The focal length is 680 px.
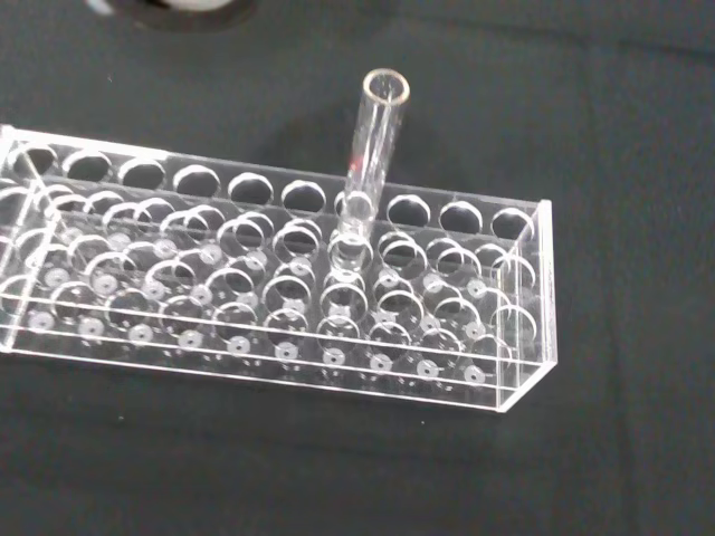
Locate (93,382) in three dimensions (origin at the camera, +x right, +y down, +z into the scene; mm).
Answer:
(-128, 54, 329)

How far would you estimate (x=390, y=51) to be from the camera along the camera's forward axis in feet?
1.487

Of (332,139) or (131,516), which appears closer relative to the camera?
(131,516)

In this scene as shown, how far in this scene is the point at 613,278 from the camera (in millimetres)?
390

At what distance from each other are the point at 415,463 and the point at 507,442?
0.048 metres

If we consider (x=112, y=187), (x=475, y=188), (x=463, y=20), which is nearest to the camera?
(x=112, y=187)

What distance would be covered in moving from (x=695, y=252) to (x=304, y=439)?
0.831 feet

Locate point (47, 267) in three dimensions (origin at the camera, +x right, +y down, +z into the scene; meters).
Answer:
(-0.152, -0.001, 0.333)

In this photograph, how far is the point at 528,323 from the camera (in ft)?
1.004

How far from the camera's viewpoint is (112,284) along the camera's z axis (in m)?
0.334

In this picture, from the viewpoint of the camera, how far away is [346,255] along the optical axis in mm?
340

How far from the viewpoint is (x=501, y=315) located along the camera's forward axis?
13.60 inches

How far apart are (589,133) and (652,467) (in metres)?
0.210

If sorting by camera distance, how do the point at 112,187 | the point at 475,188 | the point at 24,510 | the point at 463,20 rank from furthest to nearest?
1. the point at 463,20
2. the point at 475,188
3. the point at 112,187
4. the point at 24,510

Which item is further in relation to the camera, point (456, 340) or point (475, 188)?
point (475, 188)

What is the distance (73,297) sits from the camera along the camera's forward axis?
33.1 cm

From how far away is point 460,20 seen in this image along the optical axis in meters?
0.474

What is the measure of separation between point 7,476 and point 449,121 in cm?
30.9

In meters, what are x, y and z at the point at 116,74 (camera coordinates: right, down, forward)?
(-0.149, -0.119, 0.419)

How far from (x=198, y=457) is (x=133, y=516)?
3.6 centimetres

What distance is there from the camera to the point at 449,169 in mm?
413

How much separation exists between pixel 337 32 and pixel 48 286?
248mm

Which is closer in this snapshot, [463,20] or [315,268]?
[315,268]
